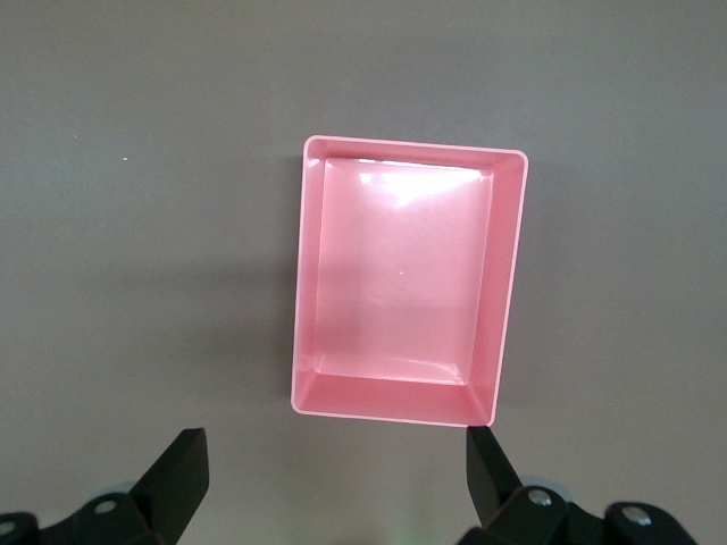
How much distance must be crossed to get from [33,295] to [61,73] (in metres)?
0.306

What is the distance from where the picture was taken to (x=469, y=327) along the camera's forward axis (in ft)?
1.978

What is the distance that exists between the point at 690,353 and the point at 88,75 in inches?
34.66

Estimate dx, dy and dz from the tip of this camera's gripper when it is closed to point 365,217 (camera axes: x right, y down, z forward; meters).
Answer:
(0.009, -0.135, 0.417)

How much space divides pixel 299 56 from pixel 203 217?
9.51 inches

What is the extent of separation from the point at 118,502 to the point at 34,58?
26.43 inches

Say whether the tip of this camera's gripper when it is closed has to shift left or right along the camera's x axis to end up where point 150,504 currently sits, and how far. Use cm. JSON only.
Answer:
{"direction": "left", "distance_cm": 4.5}

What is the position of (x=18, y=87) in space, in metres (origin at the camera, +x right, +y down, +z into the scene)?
(-0.452, -0.243, 0.568)

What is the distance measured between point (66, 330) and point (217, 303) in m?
0.229

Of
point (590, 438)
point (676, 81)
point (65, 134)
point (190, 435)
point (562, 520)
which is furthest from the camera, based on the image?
point (590, 438)

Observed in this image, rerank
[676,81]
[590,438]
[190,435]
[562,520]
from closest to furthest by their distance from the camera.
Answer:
[562,520] < [190,435] < [676,81] < [590,438]

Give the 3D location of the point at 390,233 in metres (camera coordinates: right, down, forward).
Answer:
(0.031, -0.054, 0.584)

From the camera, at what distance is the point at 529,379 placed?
0.610m

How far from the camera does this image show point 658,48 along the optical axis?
52.7 cm

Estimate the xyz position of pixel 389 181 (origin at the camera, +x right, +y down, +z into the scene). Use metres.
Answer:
(0.029, -0.121, 0.571)

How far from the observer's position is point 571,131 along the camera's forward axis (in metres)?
0.548

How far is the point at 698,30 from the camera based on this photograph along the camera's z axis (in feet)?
1.711

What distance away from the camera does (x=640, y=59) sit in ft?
1.738

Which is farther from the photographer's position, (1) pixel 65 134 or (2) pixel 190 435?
(1) pixel 65 134

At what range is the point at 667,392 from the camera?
0.605m

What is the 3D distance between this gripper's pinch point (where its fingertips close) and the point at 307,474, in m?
0.548

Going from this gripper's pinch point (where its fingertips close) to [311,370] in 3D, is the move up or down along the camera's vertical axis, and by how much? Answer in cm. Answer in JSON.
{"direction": "down", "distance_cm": 7.2}

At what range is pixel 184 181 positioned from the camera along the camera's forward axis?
58.1 centimetres

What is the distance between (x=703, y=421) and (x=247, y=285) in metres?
0.665

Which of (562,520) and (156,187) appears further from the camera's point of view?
(156,187)

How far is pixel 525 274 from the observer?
584 millimetres

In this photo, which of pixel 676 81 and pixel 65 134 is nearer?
pixel 676 81
